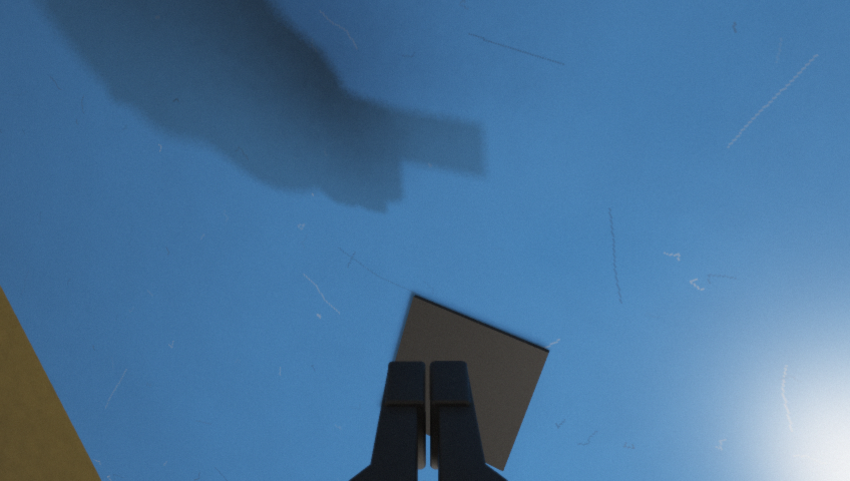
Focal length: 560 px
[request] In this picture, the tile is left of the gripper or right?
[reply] right
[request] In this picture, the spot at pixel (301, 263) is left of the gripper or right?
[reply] left
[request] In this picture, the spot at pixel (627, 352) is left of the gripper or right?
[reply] right
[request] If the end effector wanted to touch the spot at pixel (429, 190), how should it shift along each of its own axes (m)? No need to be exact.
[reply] right by 0.00 m / up by 0.02 m / forward by 0.10 m
